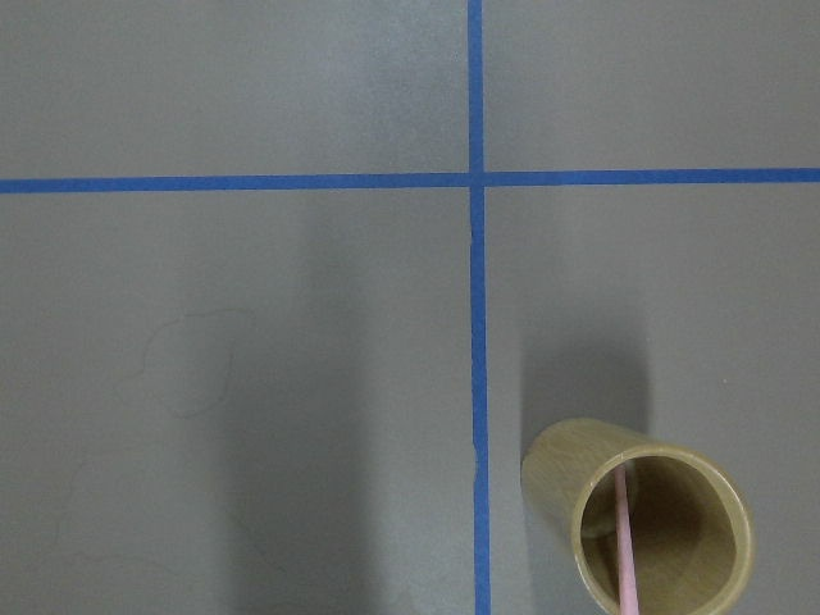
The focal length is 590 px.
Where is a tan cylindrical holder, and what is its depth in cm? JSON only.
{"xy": [693, 538], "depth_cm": 30.4}
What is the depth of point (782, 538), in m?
0.38
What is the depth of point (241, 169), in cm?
41.5
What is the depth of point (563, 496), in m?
0.28
